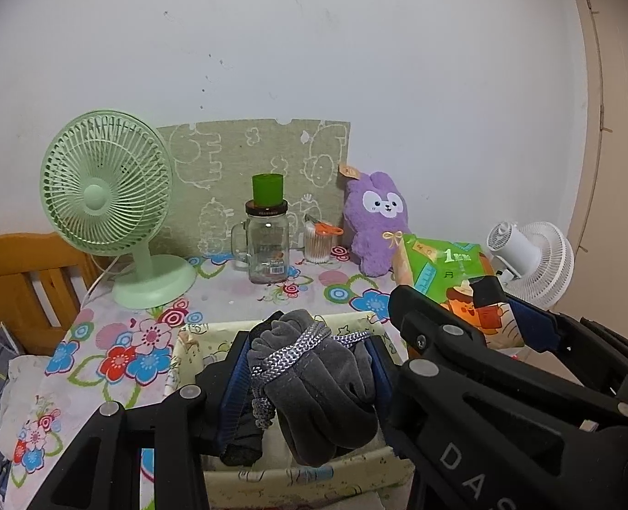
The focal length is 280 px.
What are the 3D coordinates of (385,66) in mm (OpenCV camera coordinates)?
(158, -415, 507)

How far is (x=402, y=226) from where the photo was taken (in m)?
0.551

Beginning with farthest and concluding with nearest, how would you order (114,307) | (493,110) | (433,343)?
(493,110)
(114,307)
(433,343)

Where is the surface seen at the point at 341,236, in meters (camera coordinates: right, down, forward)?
(0.064, -0.043, 0.658)

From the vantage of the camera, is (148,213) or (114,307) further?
(114,307)

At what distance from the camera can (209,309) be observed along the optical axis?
43.0 cm

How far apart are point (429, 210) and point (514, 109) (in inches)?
18.09

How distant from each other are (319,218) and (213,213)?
0.771 feet

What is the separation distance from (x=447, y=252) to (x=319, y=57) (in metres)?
0.526

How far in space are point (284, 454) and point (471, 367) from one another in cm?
21.3

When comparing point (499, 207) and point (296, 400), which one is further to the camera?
point (499, 207)

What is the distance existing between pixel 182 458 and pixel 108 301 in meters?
0.520

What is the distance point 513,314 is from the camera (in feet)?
0.362

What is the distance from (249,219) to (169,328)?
8.66 inches

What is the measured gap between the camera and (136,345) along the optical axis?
338 mm

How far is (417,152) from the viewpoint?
2.025 feet

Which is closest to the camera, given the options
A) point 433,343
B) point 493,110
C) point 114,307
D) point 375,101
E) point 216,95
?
point 433,343

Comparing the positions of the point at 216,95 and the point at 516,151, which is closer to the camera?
the point at 216,95

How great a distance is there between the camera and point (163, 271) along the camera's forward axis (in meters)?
0.486

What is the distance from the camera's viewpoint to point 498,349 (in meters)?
0.100

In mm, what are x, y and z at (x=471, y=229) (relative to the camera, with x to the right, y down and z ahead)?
(478, -81, 763)

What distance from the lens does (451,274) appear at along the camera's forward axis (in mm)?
130

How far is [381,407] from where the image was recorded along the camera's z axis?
0.260 feet
